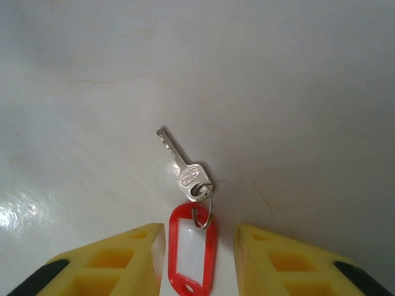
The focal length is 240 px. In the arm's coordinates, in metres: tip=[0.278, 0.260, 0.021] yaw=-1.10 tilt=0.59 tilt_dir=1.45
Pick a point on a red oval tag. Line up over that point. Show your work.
Red oval tag: at (192, 250)
Where the gripper would land: (207, 227)
Error right in the image ≈ -0.006 m
Error up in the image ≈ -0.012 m
Image right, in the arm's axes = (cos(yaw), sin(yaw)) = (cos(-1.10), sin(-1.10)) = (0.454, -0.891)
Image up, in the arm's axes = (-sin(yaw), cos(yaw)) = (0.891, 0.454)
Move = error right × image right + error up × image up = -0.006 × (0.454, -0.891) + (-0.012) × (0.891, 0.454) = (-0.013, 0.000) m
Target = tip + move = (0.278, 0.260) + (-0.013, 0.000) = (0.265, 0.260) m
Distance to move = √((-0.013)² + 0.000²) = 0.013 m
Lined up to begin with (within 0.02 m)? 0.013 < 0.02, so yes
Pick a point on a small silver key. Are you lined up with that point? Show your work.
Small silver key: at (183, 165)
Where the gripper would land: (207, 227)
Error right in the image ≈ -0.012 m
Error up in the image ≈ 0.024 m
Image right, in the arm's axes = (cos(yaw), sin(yaw)) = (cos(-1.10), sin(-1.10)) = (0.454, -0.891)
Image up, in the arm's axes = (-sin(yaw), cos(yaw)) = (0.891, 0.454)
Move = error right × image right + error up × image up = -0.012 × (0.454, -0.891) + 0.024 × (0.891, 0.454) = (0.016, 0.022) m
Target = tip + move = (0.278, 0.260) + (0.016, 0.022) = (0.294, 0.282) m
Distance to move = √(0.016² + 0.022²) = 0.027 m
Lined up (within 0.02 m)? 0.027 ≥ 0.02, so no
